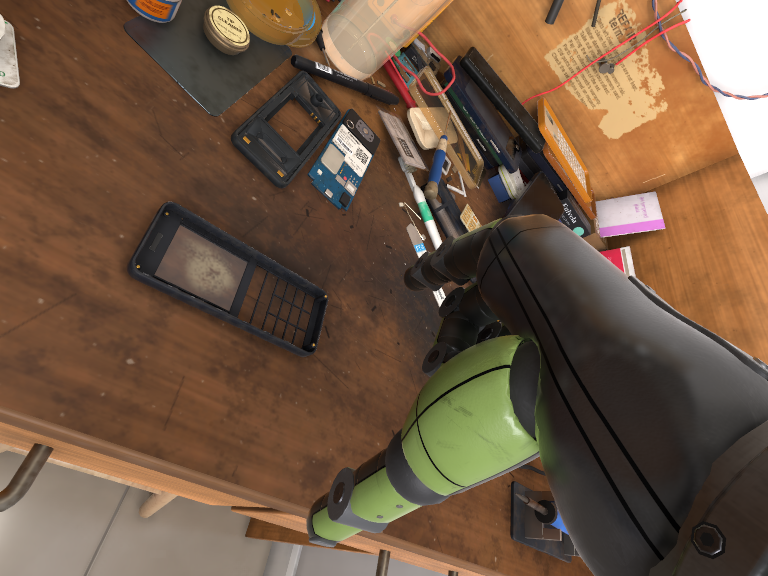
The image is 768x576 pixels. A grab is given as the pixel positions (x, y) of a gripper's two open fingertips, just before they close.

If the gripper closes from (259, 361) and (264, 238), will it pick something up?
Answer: Yes

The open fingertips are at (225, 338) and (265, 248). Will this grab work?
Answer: Yes

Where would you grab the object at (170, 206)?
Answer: [[220, 339], [257, 241]]

